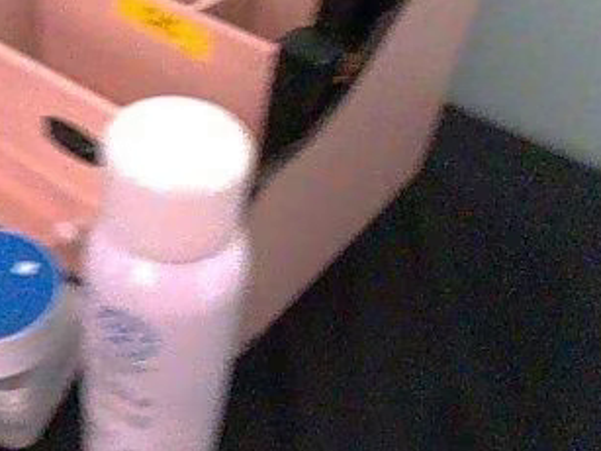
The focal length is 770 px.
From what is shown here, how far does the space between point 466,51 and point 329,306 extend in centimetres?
22.0

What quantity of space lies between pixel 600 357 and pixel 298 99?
0.188 meters

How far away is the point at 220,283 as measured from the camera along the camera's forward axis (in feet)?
0.632

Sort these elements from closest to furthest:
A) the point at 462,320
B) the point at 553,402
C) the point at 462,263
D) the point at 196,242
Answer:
the point at 196,242 < the point at 553,402 < the point at 462,320 < the point at 462,263

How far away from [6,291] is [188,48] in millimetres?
127

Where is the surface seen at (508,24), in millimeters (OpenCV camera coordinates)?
(118, -116, 470)

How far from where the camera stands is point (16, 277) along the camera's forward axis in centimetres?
25.5

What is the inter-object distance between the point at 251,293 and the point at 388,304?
0.086 m

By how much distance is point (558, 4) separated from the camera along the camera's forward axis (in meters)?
0.450

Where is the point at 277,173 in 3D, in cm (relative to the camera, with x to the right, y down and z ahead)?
(-0.8, -1.7, 25.6)

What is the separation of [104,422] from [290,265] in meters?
0.117

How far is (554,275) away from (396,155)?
98 millimetres

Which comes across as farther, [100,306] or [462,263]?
[462,263]

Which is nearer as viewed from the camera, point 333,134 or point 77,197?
point 333,134

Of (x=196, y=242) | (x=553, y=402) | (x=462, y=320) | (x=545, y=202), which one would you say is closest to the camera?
(x=196, y=242)

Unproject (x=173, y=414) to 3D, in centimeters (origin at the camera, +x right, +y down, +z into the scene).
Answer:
(-3.7, 5.5, 21.9)

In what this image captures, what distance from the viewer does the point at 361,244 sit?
38.4cm

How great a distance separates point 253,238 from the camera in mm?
267

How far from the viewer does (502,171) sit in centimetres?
45.1

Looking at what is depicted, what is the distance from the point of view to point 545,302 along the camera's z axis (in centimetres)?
37.7

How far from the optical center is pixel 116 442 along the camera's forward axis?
0.229 metres

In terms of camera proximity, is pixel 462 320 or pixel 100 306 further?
pixel 462 320

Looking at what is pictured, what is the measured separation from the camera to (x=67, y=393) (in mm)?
288
